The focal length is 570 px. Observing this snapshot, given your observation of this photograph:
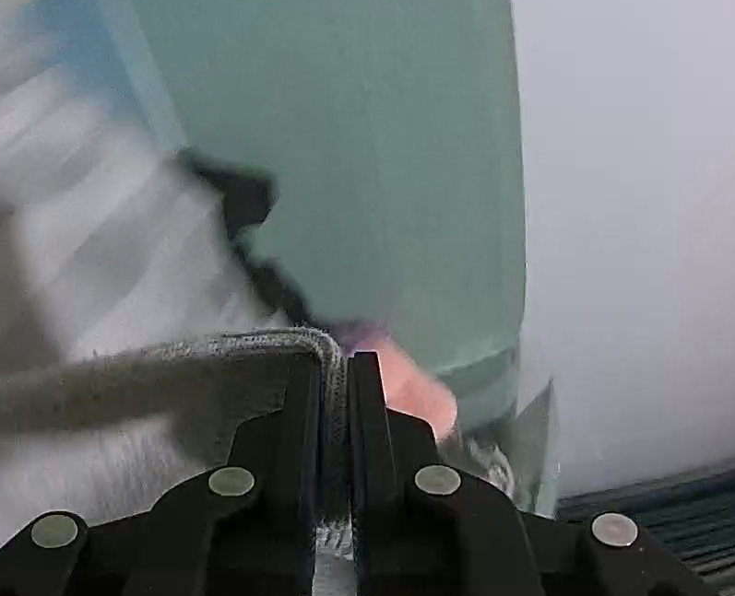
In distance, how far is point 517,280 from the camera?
73.8cm

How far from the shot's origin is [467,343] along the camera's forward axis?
2.687 ft

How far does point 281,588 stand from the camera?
0.225ft

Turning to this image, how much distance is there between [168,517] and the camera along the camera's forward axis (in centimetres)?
6.8

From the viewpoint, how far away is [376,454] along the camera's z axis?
3.39 inches

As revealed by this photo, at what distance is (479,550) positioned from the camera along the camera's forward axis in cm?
6.3

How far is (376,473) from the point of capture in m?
0.08

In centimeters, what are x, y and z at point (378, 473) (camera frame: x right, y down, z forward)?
(0.2, 2.6, 8.2)

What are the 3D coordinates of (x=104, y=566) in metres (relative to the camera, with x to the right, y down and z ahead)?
(-0.033, 0.036, 0.063)

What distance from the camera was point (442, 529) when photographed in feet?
0.24

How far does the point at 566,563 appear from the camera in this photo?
0.07 meters

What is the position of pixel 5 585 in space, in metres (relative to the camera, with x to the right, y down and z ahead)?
(-0.043, 0.038, 0.054)
